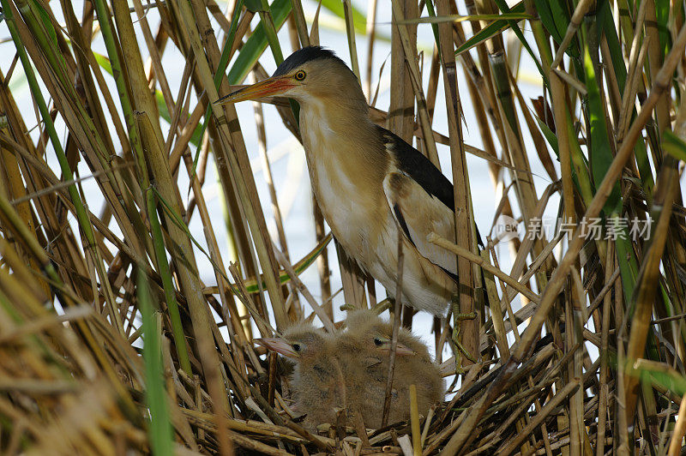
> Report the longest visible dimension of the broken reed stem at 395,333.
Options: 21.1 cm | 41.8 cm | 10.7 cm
10.7 cm
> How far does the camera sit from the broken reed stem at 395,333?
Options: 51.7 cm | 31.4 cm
51.7 cm
